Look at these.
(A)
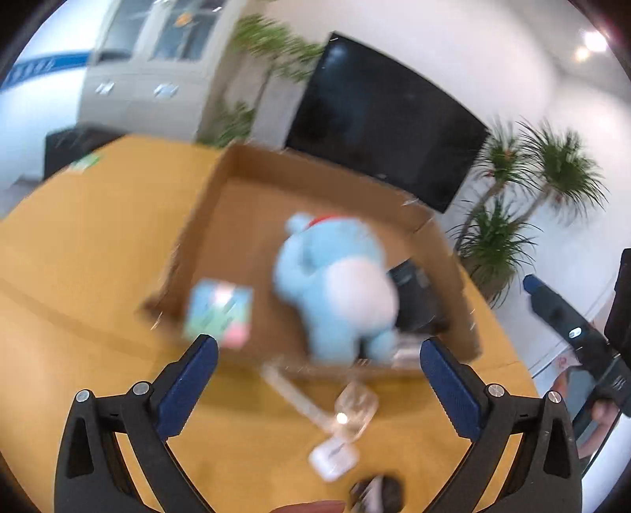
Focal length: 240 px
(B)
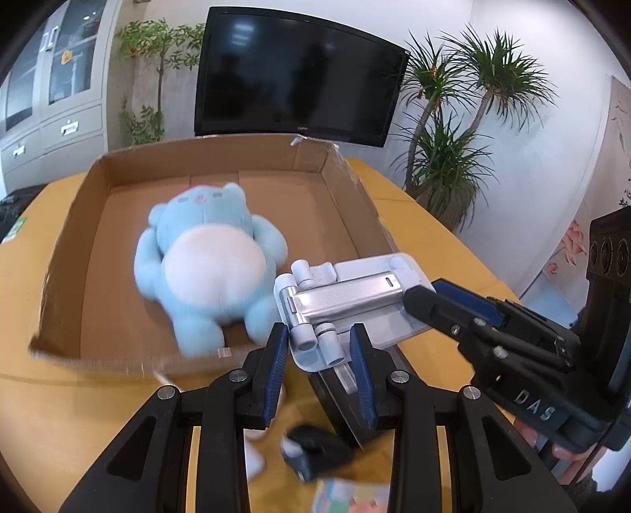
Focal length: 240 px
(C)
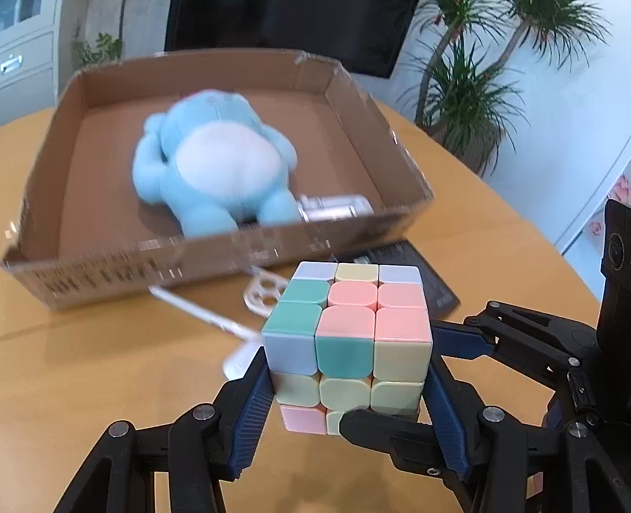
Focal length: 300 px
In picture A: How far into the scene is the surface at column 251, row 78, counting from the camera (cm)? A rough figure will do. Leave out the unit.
104
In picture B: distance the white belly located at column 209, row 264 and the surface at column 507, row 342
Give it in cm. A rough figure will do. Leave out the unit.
23
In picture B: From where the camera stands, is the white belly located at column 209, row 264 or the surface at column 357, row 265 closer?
surface at column 357, row 265
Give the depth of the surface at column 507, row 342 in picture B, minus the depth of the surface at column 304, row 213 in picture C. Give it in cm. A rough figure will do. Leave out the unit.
-25
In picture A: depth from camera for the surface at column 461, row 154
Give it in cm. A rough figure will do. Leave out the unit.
121
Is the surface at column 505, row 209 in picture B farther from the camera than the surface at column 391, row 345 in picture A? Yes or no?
yes
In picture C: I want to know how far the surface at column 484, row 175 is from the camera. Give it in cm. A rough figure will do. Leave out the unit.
175
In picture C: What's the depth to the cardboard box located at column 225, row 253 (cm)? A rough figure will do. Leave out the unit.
25
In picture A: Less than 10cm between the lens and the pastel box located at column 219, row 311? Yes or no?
no
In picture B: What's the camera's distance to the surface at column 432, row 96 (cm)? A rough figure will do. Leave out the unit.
103
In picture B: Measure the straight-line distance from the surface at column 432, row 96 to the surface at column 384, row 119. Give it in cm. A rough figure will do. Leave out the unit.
35
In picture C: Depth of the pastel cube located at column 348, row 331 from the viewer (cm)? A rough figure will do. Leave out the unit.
10
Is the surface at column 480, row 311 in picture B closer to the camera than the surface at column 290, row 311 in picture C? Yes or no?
no
